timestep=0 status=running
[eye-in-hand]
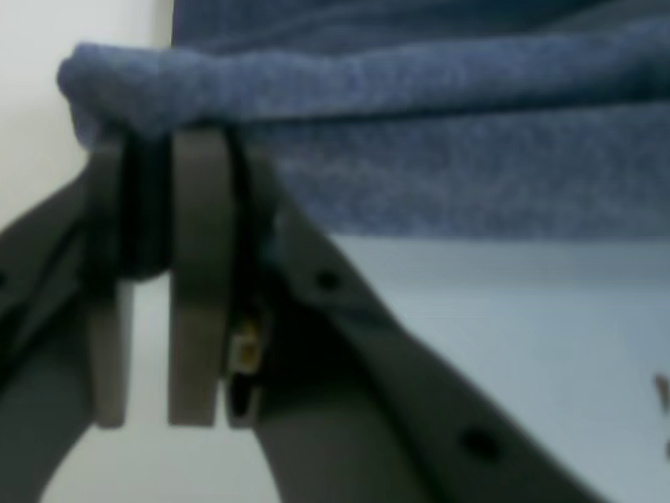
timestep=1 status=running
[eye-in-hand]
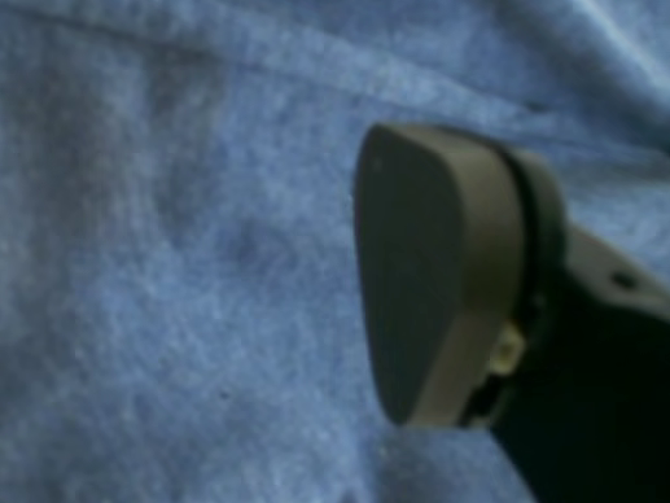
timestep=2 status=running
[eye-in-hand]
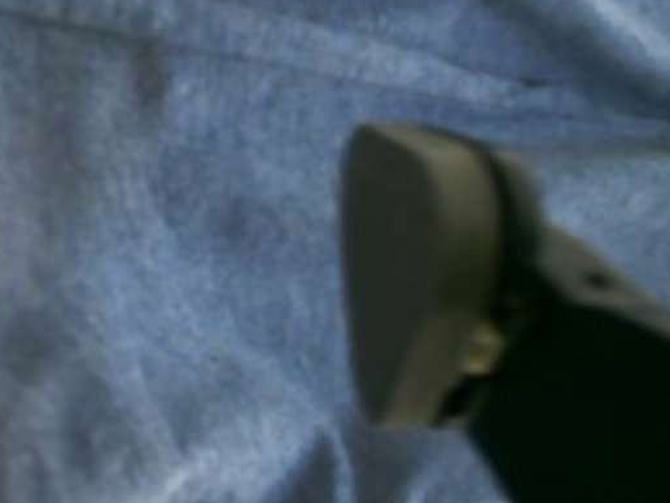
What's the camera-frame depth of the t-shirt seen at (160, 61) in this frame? 12.0 cm.
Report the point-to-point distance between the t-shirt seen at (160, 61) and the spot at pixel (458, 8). 6.9 cm.
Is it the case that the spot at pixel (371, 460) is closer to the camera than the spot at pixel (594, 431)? No.
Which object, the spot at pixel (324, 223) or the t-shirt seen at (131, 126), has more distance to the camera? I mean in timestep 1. The spot at pixel (324, 223).
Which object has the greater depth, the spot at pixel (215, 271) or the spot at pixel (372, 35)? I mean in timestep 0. The spot at pixel (372, 35).
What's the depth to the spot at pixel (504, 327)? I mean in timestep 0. 23.4 cm.
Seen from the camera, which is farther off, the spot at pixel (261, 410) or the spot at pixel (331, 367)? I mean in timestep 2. The spot at pixel (331, 367).
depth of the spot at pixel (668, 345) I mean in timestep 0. 23.3 cm.
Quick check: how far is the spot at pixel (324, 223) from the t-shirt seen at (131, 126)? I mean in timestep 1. 4.2 cm.
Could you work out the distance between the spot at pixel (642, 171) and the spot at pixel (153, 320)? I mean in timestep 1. 13.6 cm.
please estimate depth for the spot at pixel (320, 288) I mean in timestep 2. 16.0 cm.
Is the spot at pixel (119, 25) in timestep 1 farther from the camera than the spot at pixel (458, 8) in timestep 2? No.
